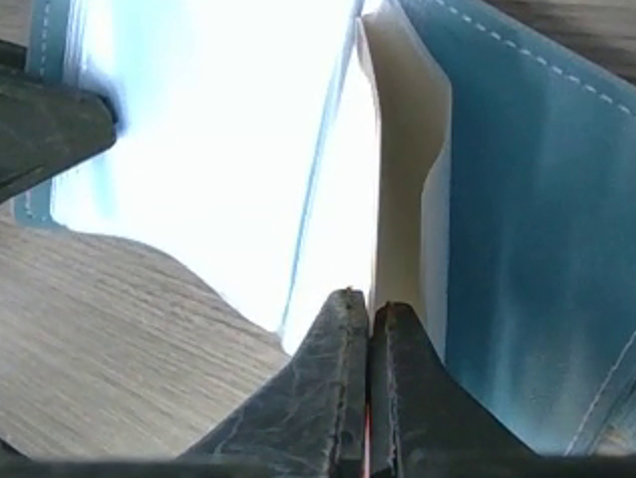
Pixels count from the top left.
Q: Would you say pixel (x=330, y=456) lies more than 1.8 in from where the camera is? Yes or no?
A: yes
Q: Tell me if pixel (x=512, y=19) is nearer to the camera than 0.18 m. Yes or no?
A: yes
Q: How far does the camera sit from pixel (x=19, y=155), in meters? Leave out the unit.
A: 0.202
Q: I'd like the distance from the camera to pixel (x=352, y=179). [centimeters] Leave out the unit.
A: 16.8
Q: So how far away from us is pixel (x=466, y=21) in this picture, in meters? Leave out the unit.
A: 0.146
